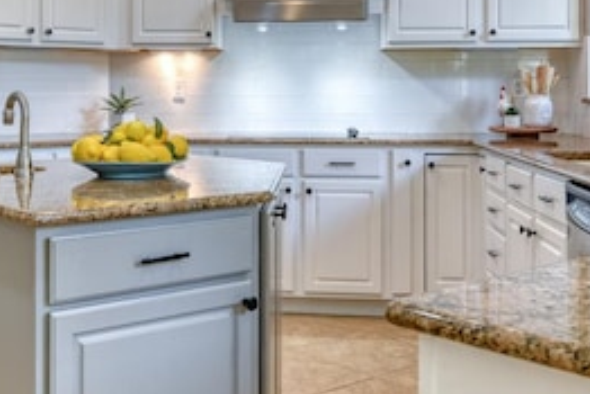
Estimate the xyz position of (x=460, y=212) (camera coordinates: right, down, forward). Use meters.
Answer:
(0.78, 0.06, 4.30)

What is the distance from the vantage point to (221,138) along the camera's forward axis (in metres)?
4.32

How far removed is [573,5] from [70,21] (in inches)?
102

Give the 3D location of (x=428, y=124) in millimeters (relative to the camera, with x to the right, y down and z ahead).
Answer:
(733, -414, 4852)

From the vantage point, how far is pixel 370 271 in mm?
4331

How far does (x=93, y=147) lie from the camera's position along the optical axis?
2239 mm

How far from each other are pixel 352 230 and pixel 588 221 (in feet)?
5.40

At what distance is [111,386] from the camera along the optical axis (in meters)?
1.84

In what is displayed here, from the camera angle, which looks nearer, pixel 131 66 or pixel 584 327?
pixel 584 327

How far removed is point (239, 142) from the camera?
4266 mm

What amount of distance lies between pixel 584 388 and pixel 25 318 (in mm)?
1178

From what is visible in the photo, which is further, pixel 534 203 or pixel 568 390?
pixel 534 203

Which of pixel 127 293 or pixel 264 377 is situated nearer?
pixel 127 293

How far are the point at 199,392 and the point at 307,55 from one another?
10.0 feet

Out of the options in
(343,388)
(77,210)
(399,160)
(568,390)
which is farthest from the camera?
(399,160)

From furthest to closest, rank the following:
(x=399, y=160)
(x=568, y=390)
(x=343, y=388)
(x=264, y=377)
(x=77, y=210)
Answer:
1. (x=399, y=160)
2. (x=343, y=388)
3. (x=264, y=377)
4. (x=77, y=210)
5. (x=568, y=390)

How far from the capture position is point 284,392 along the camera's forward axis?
330 cm

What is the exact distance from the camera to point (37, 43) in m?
4.19

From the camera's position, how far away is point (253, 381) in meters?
2.13

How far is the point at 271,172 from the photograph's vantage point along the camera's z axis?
2452 millimetres

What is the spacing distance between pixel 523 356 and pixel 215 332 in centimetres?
121

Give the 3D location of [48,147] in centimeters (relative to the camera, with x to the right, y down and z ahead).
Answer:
(-121, -24, 403)

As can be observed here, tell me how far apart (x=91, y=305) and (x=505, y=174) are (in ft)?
8.06
